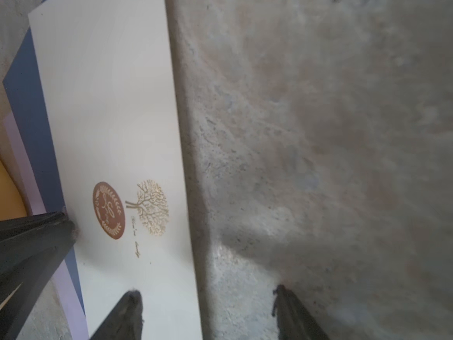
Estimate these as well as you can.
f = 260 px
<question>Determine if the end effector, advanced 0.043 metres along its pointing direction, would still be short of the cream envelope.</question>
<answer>Yep.</answer>
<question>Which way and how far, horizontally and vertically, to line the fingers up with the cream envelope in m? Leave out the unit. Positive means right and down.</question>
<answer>[-0.053, -0.081]</answer>
